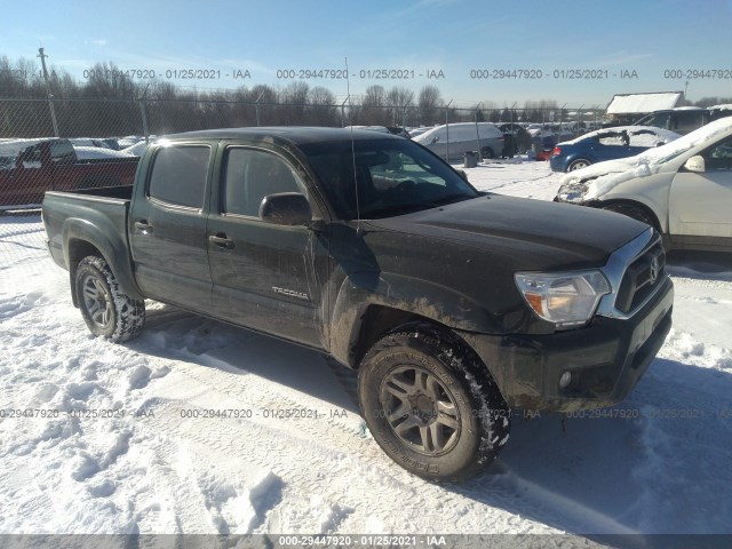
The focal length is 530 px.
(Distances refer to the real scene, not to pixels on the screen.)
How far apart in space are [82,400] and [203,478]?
1422 millimetres

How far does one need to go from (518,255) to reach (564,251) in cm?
25

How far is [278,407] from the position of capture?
3582mm

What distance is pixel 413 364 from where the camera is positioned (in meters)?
2.72

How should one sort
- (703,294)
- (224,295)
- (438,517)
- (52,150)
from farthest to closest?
(52,150) > (703,294) > (224,295) > (438,517)

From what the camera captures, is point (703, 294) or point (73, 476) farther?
point (703, 294)

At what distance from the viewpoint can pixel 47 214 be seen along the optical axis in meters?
5.27

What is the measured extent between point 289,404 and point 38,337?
279 centimetres

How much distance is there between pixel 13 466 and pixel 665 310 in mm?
3860

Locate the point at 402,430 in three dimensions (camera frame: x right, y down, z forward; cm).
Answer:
(20, 85, 287)

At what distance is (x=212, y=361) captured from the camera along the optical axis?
14.1 feet

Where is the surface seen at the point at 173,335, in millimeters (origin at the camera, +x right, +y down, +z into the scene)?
(-1773, 563, 4863)

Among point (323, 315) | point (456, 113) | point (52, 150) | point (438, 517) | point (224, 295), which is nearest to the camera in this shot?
point (438, 517)

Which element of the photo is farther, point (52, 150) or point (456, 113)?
point (456, 113)

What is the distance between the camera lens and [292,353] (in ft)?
14.4

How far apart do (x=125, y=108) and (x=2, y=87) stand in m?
7.16

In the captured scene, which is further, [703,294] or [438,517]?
[703,294]

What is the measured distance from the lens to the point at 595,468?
9.37 ft

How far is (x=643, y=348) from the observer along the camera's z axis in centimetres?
277

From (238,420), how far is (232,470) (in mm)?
558

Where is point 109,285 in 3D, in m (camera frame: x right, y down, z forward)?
(-2.23, 0.09, 4.59)

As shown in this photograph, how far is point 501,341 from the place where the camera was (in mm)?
2455

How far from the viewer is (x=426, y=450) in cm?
279
